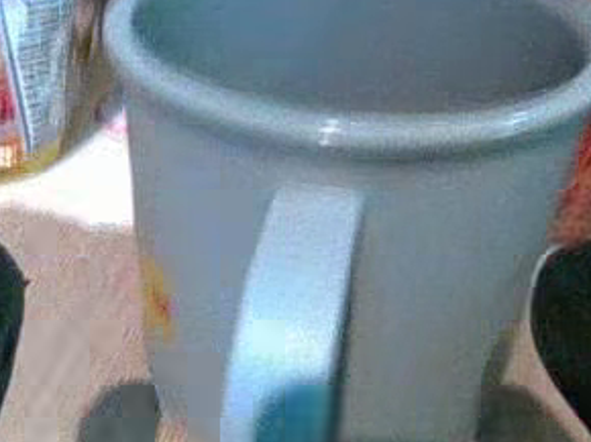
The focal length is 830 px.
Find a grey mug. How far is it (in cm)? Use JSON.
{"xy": [355, 202], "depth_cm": 10.5}
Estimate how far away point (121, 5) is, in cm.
13.8
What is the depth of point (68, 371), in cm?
17.2
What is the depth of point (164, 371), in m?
0.15
